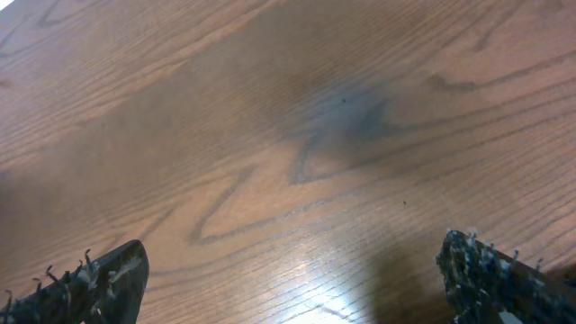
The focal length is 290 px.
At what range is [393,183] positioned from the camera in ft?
0.935

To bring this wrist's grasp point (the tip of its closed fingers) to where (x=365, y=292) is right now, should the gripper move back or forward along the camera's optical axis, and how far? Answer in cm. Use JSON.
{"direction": "forward", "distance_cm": 17.8}

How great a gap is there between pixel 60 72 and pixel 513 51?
0.618m

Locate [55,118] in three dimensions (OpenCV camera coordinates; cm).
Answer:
(-36.0, -6.6, 45.2)

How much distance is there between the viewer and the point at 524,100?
0.265 m

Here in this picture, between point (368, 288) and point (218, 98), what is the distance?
10.76 inches

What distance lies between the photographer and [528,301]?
0.062m

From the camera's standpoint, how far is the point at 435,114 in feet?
0.938

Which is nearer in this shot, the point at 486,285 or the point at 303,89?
the point at 486,285

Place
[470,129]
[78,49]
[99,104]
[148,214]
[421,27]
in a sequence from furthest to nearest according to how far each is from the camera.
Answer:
[78,49], [99,104], [148,214], [421,27], [470,129]

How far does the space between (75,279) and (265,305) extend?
262 millimetres

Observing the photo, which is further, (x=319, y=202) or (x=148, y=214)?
(x=148, y=214)

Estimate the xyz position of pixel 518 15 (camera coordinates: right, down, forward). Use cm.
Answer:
(22.7, -14.1, 28.1)

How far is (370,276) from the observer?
10.81 inches

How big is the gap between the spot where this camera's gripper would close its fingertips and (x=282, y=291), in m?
0.224

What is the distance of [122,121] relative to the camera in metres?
0.409

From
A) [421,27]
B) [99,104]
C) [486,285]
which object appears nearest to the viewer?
[486,285]

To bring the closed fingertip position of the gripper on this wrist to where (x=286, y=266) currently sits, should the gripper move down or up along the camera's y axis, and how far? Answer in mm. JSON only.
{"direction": "down", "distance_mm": 74}

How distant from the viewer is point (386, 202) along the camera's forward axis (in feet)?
0.931

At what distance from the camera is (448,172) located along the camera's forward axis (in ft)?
0.892

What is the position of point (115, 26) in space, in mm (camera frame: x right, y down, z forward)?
(-266, -211, 454)

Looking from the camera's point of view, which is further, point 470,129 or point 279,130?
point 279,130

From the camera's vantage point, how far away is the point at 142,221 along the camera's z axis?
1.194 ft

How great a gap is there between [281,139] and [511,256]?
23.9 centimetres

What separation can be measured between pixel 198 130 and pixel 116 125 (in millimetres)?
137

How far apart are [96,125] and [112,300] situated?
41.8 centimetres

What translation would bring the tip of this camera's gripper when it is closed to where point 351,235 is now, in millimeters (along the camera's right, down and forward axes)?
(65, 39, 192)
